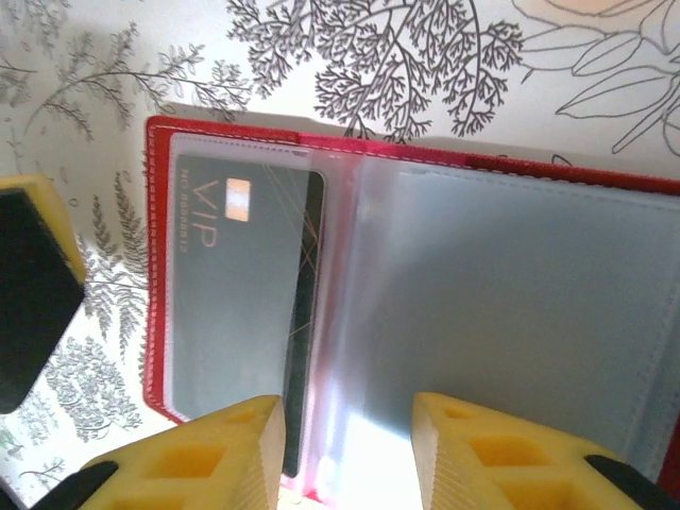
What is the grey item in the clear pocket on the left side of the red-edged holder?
It is a plastic card with VIP printed on it.
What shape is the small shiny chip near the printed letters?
Roughly square.
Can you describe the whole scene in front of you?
An open red-edged card holder with clear plastic pockets lies on a white surface patterned with dark plant drawings. A grey VIP card sits in the left pocket, and your two yellow gripper fingers reach in from the bottom. Part of a black and yellow object shows at the left edge.
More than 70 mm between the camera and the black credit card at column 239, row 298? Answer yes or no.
Yes
